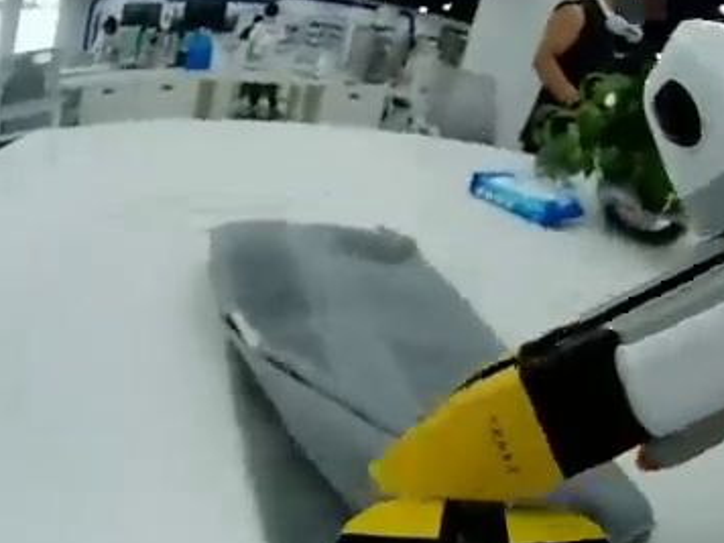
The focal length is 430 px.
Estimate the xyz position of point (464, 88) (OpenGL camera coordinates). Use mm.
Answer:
(523, 1039, -2227)

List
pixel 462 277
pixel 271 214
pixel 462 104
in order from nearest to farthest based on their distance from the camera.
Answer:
pixel 462 277, pixel 271 214, pixel 462 104

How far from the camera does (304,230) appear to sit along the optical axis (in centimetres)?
32.5

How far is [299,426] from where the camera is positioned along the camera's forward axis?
181 mm

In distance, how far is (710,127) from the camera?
8.6 centimetres

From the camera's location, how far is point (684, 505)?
16.8cm

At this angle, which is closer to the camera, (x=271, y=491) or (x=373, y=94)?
(x=271, y=491)

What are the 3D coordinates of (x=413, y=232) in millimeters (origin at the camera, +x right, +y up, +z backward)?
(58, 44, -486)

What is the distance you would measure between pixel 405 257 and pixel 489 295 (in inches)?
3.48

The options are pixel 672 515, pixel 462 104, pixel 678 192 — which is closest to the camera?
pixel 678 192

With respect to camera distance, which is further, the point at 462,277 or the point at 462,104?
the point at 462,104

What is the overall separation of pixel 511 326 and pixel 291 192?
13.37 inches

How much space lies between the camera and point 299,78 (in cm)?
267.9

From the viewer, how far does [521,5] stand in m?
2.918

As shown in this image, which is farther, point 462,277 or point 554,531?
point 462,277

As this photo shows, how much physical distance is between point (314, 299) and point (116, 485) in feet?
0.530

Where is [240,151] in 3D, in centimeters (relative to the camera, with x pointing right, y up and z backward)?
(-21.8, 20.9, -71.7)

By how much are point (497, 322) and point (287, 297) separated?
17.2 cm

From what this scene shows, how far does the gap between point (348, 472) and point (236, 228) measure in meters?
0.198

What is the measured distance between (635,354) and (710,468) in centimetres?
23.8

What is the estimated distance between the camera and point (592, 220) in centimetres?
68.2

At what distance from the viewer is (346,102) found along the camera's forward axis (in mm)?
2566

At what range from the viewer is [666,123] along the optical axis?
0.104 metres
